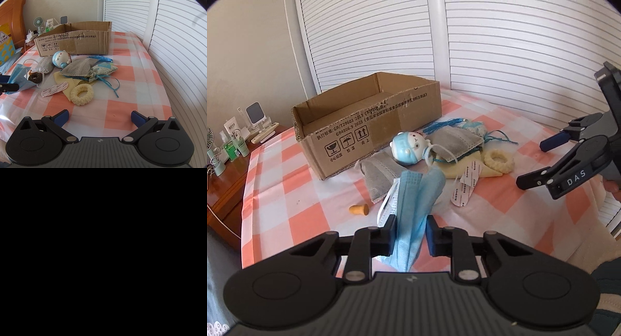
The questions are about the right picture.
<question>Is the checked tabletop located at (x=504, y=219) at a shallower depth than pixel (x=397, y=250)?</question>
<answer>no</answer>
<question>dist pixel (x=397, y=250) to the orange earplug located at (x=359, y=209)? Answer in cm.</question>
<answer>10.1cm</answer>
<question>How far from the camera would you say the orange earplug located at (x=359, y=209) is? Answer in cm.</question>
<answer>21.6cm</answer>
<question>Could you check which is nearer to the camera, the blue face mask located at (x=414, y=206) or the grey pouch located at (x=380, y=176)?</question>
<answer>the blue face mask</answer>
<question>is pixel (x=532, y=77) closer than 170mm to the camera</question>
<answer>no</answer>
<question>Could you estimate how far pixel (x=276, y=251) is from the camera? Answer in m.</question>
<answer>0.186m</answer>
